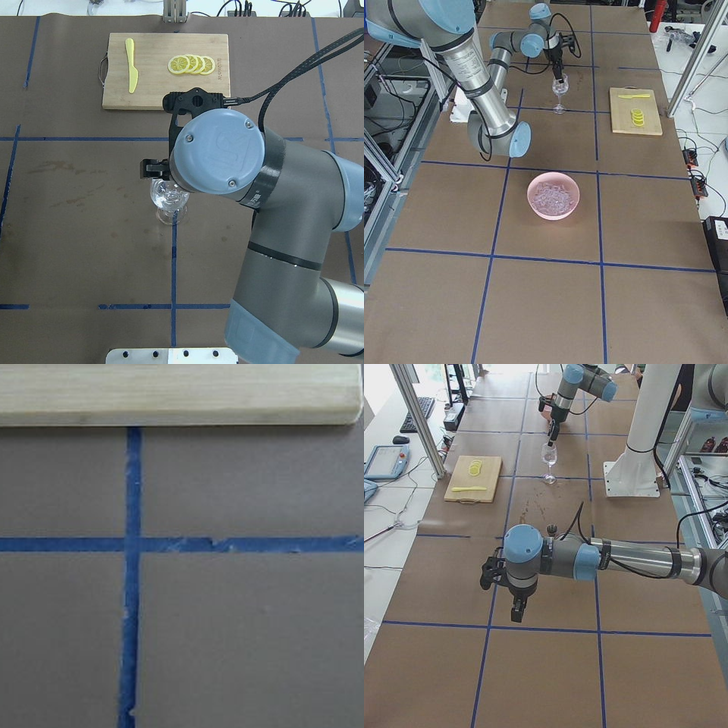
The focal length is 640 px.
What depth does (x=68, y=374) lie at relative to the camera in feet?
1.39

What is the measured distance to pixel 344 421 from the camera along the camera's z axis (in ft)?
1.41

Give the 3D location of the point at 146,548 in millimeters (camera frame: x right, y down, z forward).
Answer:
(-22, 1, 402)

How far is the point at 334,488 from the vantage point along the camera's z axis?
419 millimetres

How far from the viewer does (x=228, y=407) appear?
1.372 feet

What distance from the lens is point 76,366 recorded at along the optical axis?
0.43 metres

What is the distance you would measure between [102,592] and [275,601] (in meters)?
0.10

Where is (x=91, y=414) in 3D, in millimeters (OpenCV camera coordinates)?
(-59, -86, 417)

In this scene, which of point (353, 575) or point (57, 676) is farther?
point (353, 575)

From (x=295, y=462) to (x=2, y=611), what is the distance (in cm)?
20.9

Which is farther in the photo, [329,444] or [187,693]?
[329,444]

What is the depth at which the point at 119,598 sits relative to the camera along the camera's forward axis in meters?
0.39

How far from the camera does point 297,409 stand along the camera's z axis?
42.0 cm

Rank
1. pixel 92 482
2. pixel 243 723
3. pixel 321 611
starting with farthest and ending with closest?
pixel 92 482, pixel 321 611, pixel 243 723

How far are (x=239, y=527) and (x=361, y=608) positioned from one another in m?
0.09

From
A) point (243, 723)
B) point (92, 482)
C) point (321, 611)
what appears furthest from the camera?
point (92, 482)

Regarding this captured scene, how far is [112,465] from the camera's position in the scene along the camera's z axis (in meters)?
0.42

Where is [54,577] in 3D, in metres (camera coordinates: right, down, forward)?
(-0.080, 0.019, 0.393)

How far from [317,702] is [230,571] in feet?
0.30

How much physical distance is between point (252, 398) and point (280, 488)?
6.0 centimetres

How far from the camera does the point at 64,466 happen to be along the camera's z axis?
42.0 cm

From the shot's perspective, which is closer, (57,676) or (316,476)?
(57,676)

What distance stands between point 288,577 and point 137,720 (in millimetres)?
126
